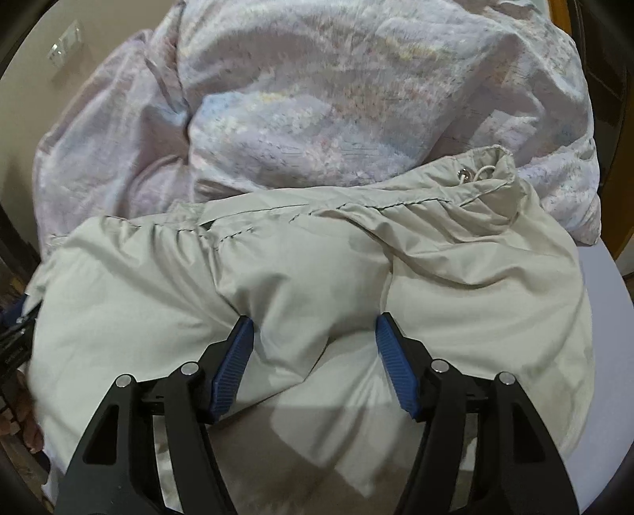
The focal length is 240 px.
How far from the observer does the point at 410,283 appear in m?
0.120

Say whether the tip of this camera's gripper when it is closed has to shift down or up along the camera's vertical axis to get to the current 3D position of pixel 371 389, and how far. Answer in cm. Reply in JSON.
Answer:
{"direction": "down", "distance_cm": 2.3}

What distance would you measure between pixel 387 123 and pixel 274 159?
0.104 metres

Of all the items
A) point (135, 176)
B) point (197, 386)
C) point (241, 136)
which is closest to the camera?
point (197, 386)

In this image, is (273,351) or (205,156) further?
(205,156)

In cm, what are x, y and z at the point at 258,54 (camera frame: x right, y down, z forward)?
(-5.6, -19.2, 16.9)

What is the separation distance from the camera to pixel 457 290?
0.362 ft

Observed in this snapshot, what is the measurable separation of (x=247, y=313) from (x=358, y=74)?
0.192 m

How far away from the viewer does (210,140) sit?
0.689 feet

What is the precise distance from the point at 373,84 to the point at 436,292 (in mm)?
164

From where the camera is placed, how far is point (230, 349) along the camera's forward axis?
84mm

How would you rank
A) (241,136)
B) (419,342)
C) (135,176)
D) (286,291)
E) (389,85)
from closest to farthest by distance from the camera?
(419,342) → (286,291) → (389,85) → (241,136) → (135,176)

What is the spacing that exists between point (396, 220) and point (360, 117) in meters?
0.119

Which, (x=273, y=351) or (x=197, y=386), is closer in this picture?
(x=197, y=386)

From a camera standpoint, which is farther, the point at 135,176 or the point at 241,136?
the point at 135,176

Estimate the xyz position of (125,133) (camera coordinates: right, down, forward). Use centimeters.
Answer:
(-25.2, -16.2, 21.6)

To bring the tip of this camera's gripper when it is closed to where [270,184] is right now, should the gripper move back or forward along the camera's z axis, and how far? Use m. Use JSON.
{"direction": "forward", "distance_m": 0.092}

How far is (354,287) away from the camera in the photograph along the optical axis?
0.111 meters

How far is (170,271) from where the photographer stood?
112 millimetres

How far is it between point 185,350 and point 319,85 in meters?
0.217

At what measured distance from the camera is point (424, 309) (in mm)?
111

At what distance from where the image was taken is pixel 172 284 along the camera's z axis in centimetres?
11.1

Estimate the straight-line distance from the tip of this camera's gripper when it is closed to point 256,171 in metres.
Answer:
0.156

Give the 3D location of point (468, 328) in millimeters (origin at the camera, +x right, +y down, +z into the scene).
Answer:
(74, 35, 100)

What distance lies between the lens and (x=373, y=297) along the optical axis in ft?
0.382

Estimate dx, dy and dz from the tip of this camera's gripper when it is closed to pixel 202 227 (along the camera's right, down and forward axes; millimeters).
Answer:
(-68, -53, 3)

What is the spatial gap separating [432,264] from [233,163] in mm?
195
